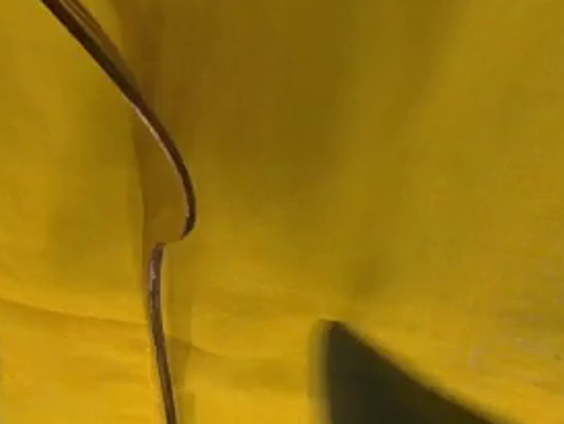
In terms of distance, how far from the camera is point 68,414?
19.6 cm

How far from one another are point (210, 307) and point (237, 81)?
0.177 feet

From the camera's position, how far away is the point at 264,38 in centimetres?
11.9

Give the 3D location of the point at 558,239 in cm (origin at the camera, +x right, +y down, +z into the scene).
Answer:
(4.4, 0.5, 13.9)

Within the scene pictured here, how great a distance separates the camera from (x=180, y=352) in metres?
0.172

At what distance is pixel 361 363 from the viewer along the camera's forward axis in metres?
0.125

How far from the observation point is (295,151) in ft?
0.433

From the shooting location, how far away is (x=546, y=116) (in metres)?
0.124

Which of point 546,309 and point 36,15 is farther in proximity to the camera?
point 546,309

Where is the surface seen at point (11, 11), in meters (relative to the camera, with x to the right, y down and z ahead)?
(-0.041, -0.031, 0.119)

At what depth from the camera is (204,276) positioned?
0.155 meters

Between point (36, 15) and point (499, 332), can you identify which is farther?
point (499, 332)

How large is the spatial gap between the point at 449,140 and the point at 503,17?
0.069ft

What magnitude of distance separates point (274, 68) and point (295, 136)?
13 mm

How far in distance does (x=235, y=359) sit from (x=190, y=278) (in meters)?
0.026

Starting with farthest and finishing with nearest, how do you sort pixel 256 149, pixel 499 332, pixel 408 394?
pixel 499 332 > pixel 256 149 > pixel 408 394

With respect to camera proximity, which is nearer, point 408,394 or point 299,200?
point 408,394

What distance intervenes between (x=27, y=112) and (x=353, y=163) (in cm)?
5.5

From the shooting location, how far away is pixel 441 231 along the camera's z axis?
14.1 centimetres

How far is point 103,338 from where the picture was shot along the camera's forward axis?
172 millimetres

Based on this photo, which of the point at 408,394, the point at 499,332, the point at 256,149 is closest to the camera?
the point at 408,394

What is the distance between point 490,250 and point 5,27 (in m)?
0.088

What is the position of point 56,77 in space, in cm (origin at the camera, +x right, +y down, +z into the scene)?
(-3.6, -2.2, 12.6)
